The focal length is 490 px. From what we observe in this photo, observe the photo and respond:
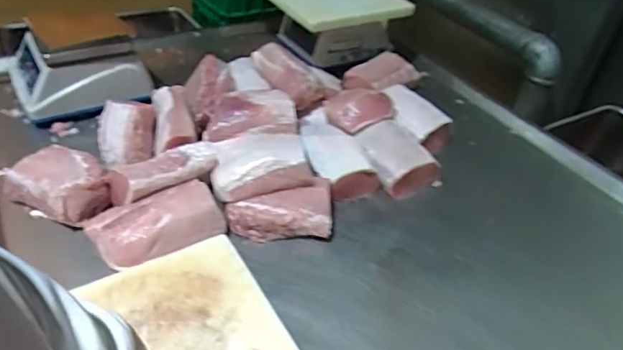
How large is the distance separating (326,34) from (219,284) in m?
0.802

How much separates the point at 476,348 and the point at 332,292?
0.227 metres

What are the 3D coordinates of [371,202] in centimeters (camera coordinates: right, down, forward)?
(11.7, 5.3, 94.4)

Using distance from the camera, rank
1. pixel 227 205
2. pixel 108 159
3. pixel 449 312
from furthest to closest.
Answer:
pixel 108 159
pixel 227 205
pixel 449 312

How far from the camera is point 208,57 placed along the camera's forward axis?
111.5 centimetres

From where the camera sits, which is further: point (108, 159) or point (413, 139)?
point (413, 139)

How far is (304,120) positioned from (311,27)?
1.043 ft

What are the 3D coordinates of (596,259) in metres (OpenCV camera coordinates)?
(0.555, 0.165, 0.940)

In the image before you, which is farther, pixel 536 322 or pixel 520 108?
pixel 520 108

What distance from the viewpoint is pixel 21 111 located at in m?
1.063

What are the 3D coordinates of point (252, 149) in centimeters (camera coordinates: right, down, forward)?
(-10.5, -4.6, 87.0)

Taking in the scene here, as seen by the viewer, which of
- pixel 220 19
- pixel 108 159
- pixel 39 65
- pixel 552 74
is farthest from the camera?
pixel 552 74

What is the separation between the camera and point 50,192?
78.8cm

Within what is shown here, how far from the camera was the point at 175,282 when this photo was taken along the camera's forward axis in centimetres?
72.8

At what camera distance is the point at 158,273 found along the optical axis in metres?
0.731

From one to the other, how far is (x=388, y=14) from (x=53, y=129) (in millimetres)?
867

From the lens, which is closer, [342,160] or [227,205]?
[227,205]

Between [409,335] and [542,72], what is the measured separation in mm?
1770

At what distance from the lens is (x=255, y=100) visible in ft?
3.153

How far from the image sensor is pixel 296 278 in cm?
77.6

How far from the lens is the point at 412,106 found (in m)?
1.087

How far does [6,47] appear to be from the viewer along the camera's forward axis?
67.02 inches

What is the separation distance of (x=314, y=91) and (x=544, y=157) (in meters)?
0.557
